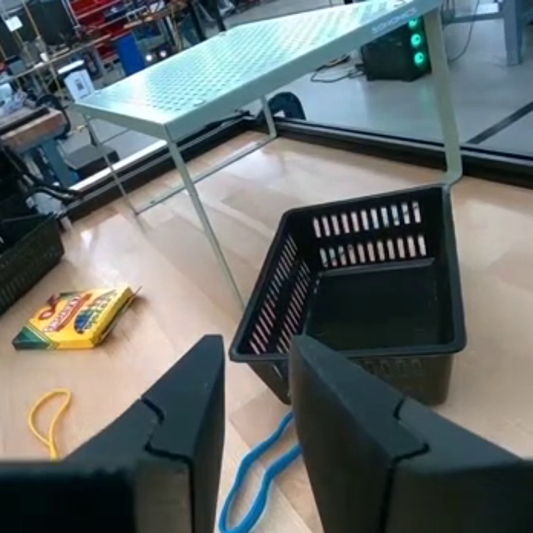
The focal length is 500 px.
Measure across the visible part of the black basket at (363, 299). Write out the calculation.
True size ≈ 11.4 cm
Opposite edges: (252, 292), (460, 295)
Size in the image = √((460 - 252)² + (295 - 292)²) = 208 px
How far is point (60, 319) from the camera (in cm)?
45.5
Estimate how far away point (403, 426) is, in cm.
6.7
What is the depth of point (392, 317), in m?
0.315
